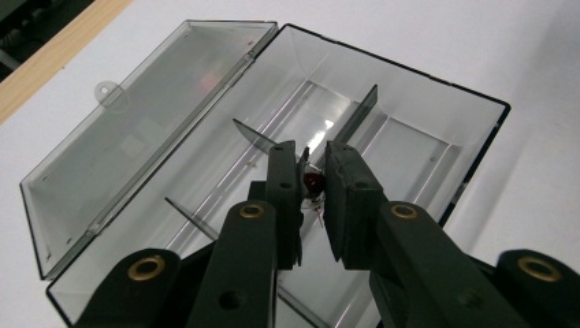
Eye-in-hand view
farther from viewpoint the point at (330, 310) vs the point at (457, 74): point at (457, 74)
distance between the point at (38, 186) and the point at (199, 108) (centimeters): 16
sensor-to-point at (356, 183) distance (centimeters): 8
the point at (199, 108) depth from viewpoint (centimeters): 16
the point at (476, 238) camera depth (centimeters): 15
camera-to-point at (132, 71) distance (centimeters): 25
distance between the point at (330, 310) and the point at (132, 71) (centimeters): 24
